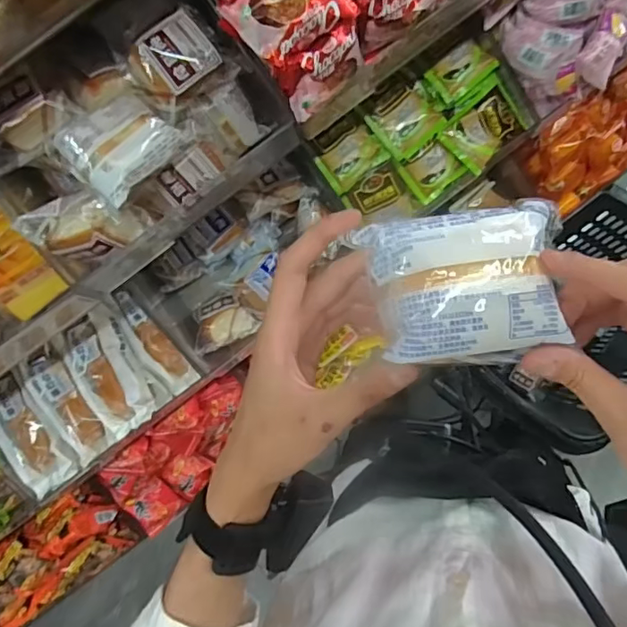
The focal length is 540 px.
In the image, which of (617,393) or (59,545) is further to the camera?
(59,545)

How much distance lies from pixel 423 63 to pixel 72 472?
29.55 inches

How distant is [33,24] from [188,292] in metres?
0.525

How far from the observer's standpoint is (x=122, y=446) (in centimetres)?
88.0

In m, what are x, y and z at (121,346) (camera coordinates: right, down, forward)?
(-0.280, 0.048, 0.805)

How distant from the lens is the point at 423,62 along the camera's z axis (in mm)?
701

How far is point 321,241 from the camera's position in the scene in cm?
30.1

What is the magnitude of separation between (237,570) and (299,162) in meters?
0.562

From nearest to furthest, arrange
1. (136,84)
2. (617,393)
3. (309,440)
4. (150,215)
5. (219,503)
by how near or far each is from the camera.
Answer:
1. (617,393)
2. (309,440)
3. (219,503)
4. (136,84)
5. (150,215)

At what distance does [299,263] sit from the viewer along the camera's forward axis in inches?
12.05

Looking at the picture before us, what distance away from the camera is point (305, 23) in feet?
1.621

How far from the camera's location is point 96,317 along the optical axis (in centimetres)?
80.3

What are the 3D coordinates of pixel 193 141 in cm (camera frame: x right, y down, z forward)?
(-12.8, -18.5, 58.0)

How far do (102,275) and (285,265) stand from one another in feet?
1.252

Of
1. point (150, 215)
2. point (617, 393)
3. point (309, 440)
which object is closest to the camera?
point (617, 393)

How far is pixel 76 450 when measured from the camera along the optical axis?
791 mm

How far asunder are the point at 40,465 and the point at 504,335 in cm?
73.9

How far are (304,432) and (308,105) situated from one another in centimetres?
37.8

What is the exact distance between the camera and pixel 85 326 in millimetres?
790

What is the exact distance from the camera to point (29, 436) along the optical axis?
0.811 meters

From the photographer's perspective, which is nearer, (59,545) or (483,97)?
(483,97)

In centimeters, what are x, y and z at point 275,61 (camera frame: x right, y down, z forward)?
(-3.7, -24.6, 51.8)
